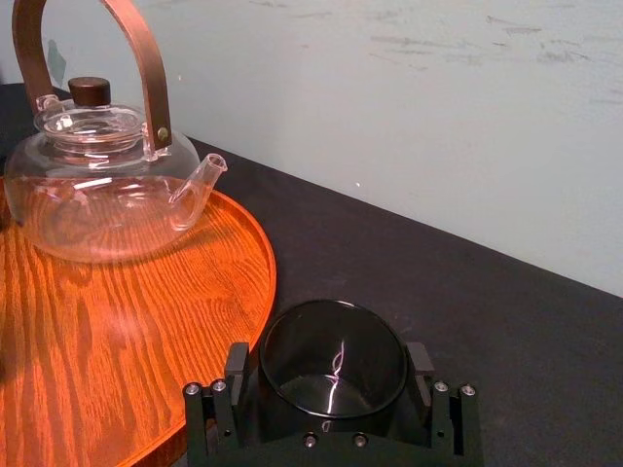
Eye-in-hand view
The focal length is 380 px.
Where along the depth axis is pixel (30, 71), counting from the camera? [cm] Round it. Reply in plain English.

The depth at pixel (30, 71) is 28 cm.

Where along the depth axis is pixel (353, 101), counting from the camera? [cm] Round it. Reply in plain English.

The depth at pixel (353, 101) is 39 cm.

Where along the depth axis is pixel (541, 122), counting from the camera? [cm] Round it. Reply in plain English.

The depth at pixel (541, 122) is 31 cm.

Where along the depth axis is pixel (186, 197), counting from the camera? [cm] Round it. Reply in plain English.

The depth at pixel (186, 197) is 28 cm.

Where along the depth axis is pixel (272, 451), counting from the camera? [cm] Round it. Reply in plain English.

The depth at pixel (272, 451) is 12 cm.

